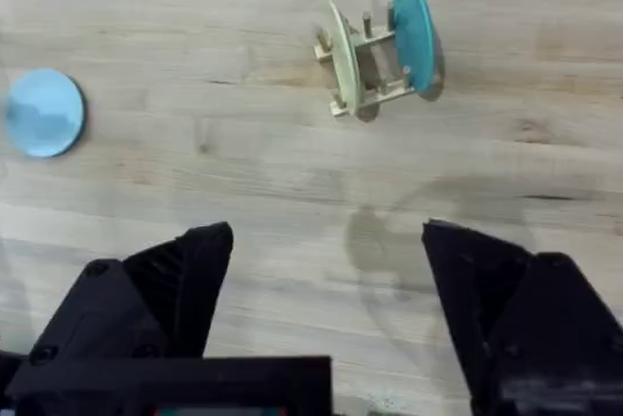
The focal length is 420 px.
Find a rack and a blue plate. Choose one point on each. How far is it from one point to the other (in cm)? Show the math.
Rack: at (368, 64), depth: about 49.2 cm
Blue plate: at (45, 112), depth: about 55.6 cm
Difference in the image plane: about 42.1 cm
Depth difference = 55.6 - 49.2 = 6.4 cm
Distance = sqrt(difference in the image plane^2 + depth difference^2) = sqrt(42.1^2 + 6.4^2) = 42.6 cm
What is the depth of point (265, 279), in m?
0.510
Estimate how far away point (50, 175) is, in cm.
55.8
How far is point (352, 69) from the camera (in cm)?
38.2
